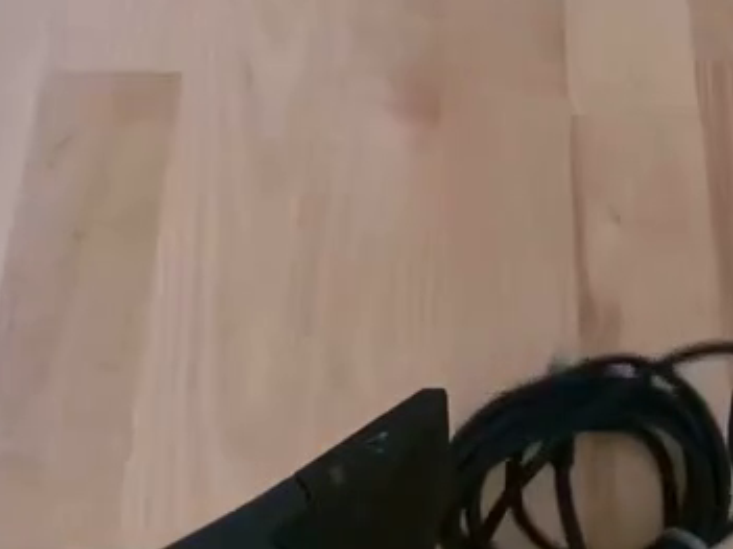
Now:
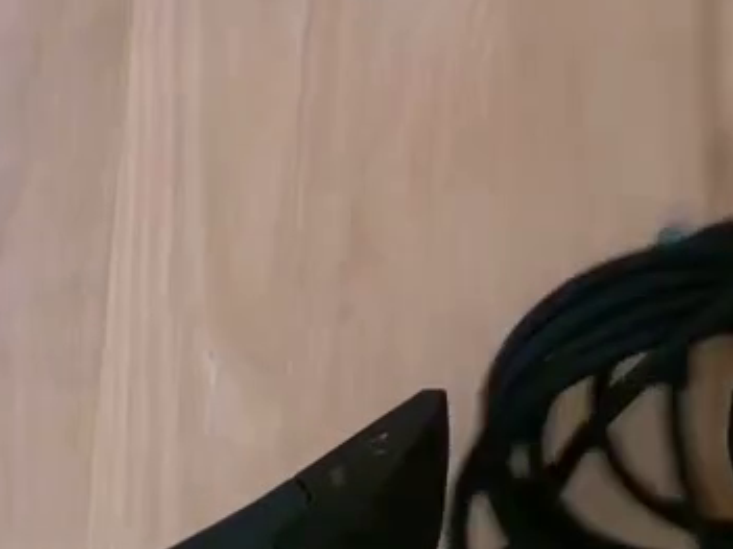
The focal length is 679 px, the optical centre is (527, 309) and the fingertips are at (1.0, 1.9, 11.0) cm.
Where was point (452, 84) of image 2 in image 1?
[405, 259]
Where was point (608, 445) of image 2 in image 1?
[519, 506]
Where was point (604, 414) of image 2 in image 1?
[517, 484]
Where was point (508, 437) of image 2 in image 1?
[454, 504]
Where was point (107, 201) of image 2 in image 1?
[135, 348]
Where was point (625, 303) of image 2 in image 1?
[531, 407]
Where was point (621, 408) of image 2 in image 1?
[527, 480]
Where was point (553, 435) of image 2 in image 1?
[485, 501]
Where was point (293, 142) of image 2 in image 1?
[288, 303]
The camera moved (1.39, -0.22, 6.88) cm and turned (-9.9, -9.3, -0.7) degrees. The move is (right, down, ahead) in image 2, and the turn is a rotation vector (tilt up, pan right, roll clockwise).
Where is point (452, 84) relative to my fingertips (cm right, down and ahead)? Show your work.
In image 1: (405, 259)
Lens distortion: small
Corrected for the turn = (405, 259) rotated by (9.9, 9.3, 0.7) degrees = (516, 139)
Disparity in x = 516 - 452 = 64 px
Pixels from centre = 516 - 527 = -11 px
Depth = (focal length × move right - pixels from centre × move ahead) / disparity = (679 × 1.39 - (-11) × 6.88) / 64 = (943.81 - (-75.68)) / 64 = 1019.49 / 64 = 15.9 cm
Right of the camera = (x - centre x) × depth / focal length = (452 - 527) × 15.9 / 679 = -1.8 cm
Down from the camera = (y - centre y) × depth / focal length = (84 - 309) × 15.9 / 679 = -5.3 cm
From the fingertips = (right, down, depth) - fingertips = (-1.8, -5.3, 15.9) - (1.0, 1.9, 11.0) = (-2.8, -7.2, 4.9) cm
Between the fingers? no
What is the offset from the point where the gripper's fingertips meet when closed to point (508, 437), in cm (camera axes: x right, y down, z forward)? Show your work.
In image 1: (454, 504)
Lens distortion: small
Corrected for the turn = (454, 504) rotated by (9.9, 9.3, 0.7) degrees = (564, 381)
Disparity in x = 564 - 508 = 56 px
Pixels from centre = 564 - 527 = 37 px
Depth = (focal length × move right - pixels from centre × move ahead) / disparity = (679 × 1.39 - 37 × 6.88) / 56 = (943.81 - 254.56) / 56 = 689.25 / 56 = 12.3 cm
Right of the camera = (x - centre x) × depth / focal length = (508 - 527) × 12.3 / 679 = -0.3 cm
Down from the camera = (y - centre y) × depth / focal length = (437 - 309) × 12.3 / 679 = 2.3 cm
From the fingertips = (right, down, depth) - fingertips = (-0.3, 2.3, 12.3) - (1.0, 1.9, 11.0) = (-1.3, 0.4, 1.3) cm
Between the fingers? maybe
